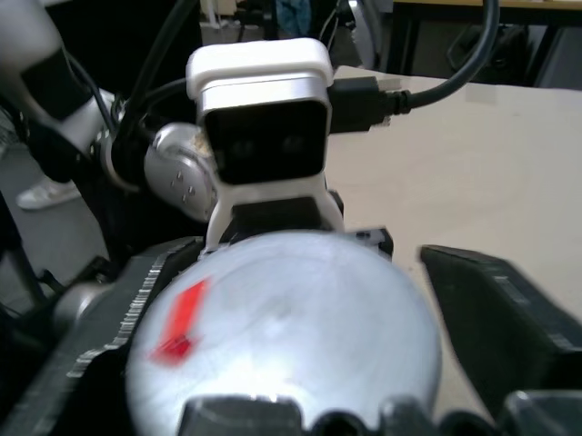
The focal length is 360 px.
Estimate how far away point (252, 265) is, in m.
0.07
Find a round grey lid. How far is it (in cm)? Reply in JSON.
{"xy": [291, 336], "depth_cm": 6.2}
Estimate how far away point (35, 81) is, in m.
0.25
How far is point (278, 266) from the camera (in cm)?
7.4
